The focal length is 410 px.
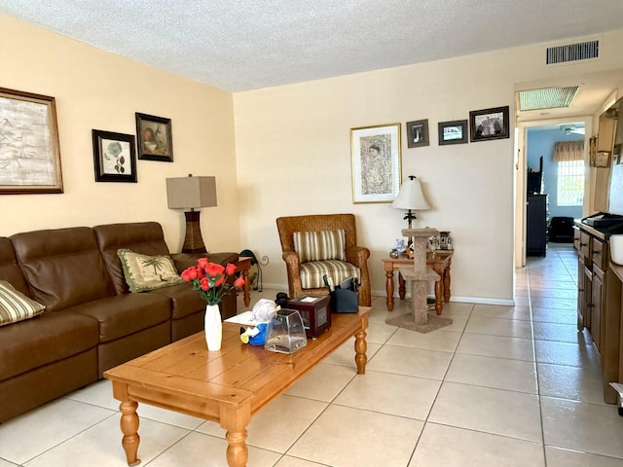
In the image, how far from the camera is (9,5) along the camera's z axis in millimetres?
2740

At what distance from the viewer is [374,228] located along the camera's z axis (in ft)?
15.1

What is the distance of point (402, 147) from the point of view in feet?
14.3

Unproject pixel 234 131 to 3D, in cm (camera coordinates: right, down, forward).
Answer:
(-98, -128, 521)

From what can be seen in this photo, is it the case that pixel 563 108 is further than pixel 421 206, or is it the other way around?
pixel 563 108

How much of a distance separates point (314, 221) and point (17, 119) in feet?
9.00

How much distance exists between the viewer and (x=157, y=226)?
3779 millimetres

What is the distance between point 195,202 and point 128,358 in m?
1.64

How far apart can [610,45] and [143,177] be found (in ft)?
14.3

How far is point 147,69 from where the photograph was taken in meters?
3.98

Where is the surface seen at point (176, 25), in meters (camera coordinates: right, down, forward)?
(-1.02, -1.57, 3.12)

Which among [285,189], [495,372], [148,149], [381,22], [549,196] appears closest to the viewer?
[495,372]

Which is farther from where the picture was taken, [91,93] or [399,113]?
[399,113]

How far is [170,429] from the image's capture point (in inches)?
81.7

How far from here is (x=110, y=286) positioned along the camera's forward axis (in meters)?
3.17

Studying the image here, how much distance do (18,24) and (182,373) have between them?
113 inches

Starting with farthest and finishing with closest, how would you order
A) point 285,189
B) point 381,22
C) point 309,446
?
point 285,189, point 381,22, point 309,446

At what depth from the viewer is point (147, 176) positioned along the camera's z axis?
3.99 m

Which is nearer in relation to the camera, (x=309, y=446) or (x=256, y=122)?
(x=309, y=446)

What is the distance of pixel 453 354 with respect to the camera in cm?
289

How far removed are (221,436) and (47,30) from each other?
3172mm

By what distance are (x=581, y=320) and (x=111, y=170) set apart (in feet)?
13.0

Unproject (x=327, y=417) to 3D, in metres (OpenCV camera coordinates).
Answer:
(0.08, 0.95, 2.12)
